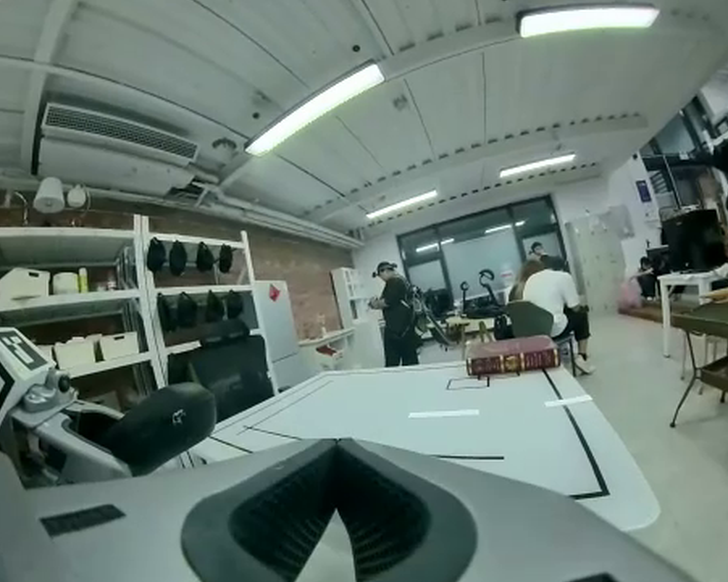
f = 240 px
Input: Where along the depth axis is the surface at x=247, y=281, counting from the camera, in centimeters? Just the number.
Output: 232.3
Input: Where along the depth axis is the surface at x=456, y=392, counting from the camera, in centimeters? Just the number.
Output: 49.5
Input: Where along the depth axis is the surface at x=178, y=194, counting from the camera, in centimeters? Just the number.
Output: 215.9
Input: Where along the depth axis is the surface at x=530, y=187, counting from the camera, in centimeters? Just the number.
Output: 427.6
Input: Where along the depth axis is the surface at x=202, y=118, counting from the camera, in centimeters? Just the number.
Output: 154.0
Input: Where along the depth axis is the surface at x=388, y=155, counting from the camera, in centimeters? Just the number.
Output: 313.5
